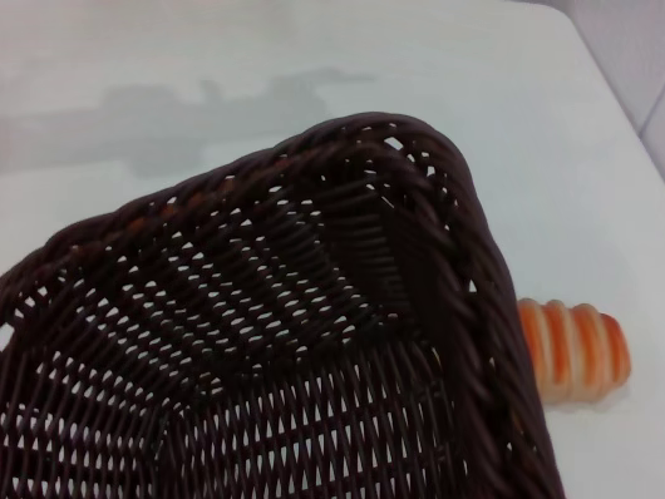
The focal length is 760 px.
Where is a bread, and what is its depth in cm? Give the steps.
Location: (572, 352)
Endpoints: (568, 307), (590, 401)
Apparent size = √((590 - 568)² + (401 - 307)²) = 97 px
Physical size ≈ 5.5 cm
Distance from the camera = focal length · physical size / apparent size = 760 · 5.5 / 97 = 43.1 cm
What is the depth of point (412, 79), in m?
0.646
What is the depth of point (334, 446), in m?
0.350
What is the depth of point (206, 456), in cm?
36.6
